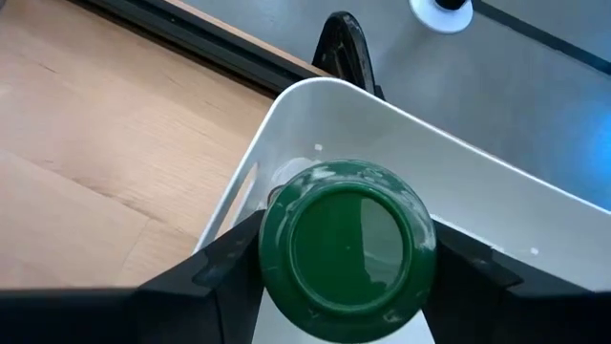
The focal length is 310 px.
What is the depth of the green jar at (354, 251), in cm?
7.8
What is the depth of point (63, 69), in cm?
19.1
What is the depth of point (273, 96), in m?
0.206
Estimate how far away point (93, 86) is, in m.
0.191
